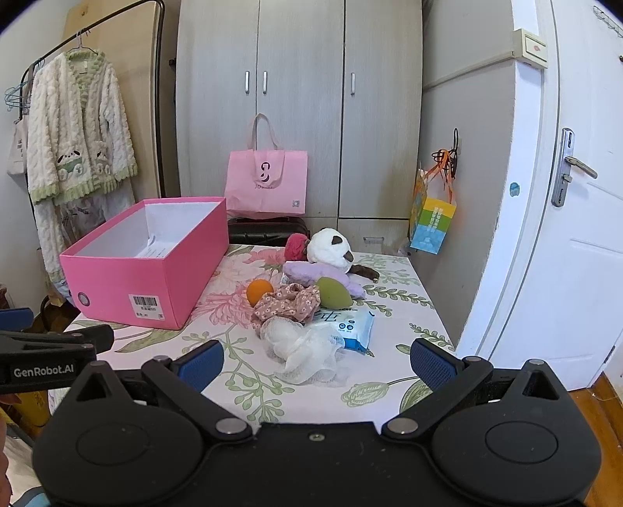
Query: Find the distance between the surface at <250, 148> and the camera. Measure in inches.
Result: 42.4
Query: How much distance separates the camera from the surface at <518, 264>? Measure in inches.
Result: 26.2
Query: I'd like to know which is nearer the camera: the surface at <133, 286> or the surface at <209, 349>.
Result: surface at <209, 349>
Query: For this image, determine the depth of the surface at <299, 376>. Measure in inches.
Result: 11.5
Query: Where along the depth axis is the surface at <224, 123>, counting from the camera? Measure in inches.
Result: 40.4
